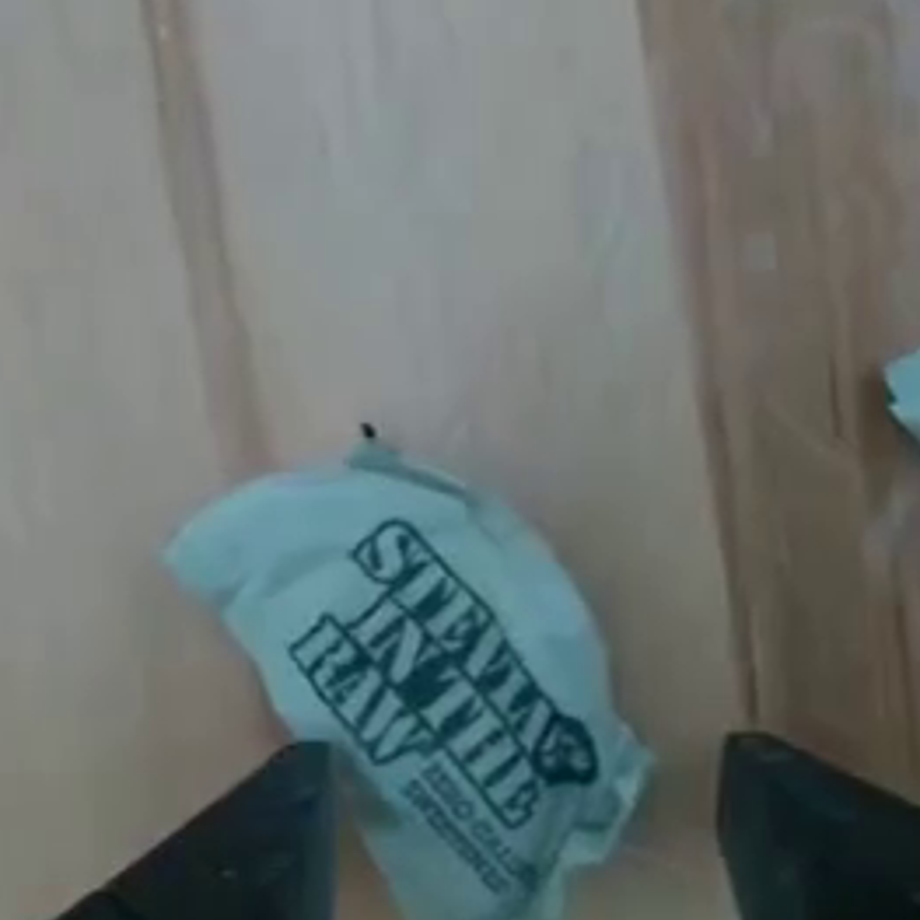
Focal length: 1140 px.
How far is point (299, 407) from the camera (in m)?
0.108
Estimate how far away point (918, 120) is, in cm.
9.8
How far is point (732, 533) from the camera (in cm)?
10.4
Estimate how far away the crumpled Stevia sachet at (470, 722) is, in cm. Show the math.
Physical size ≈ 4.5 cm
Edge pixels: (302, 470), (572, 875)
Apparent size = √((572 - 302)² + (875 - 470)²) = 487 px
Distance from the camera = focal length · physical size / apparent size = 1140 · 4.5 / 487 = 10.5 cm
